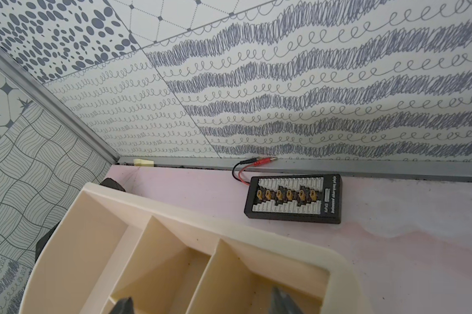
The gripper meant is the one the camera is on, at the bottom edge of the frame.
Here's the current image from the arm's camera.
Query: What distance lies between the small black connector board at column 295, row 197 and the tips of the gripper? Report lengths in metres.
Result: Approx. 0.361m.
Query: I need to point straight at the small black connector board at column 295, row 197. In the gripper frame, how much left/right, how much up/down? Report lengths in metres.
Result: 0.142m right; 0.159m down.
